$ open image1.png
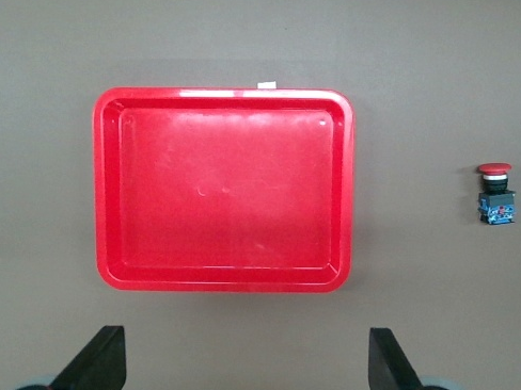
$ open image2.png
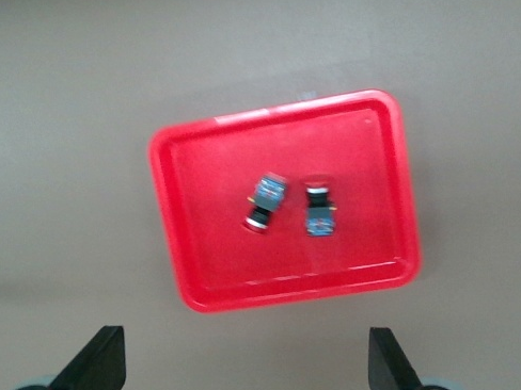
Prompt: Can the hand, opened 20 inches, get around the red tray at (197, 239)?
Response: yep

